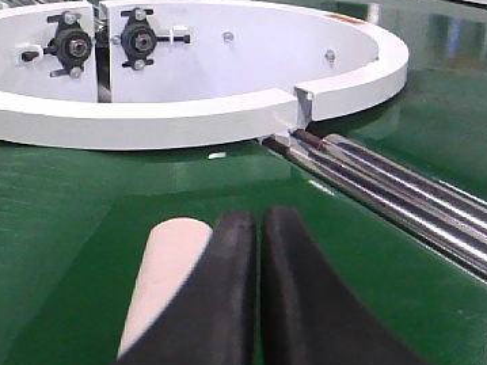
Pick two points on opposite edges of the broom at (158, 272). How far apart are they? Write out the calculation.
Actual size ≈ 8.1 cm
Endpoints: (119, 344), (189, 218)
Apparent size = √((189 - 119)² + (344 - 218)²) = 144 px
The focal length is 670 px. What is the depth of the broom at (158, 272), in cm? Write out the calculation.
Depth = focal length × actual size / apparent size = 670 × 8.1 / 144 = 37.7 cm
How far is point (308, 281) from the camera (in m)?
0.091
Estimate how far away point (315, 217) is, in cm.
53.2
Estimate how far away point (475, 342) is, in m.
0.408
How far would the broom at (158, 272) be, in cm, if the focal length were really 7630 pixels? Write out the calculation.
Depth = focal length × actual size / apparent size = 7630 × 8.1 / 144 = 429.2 cm
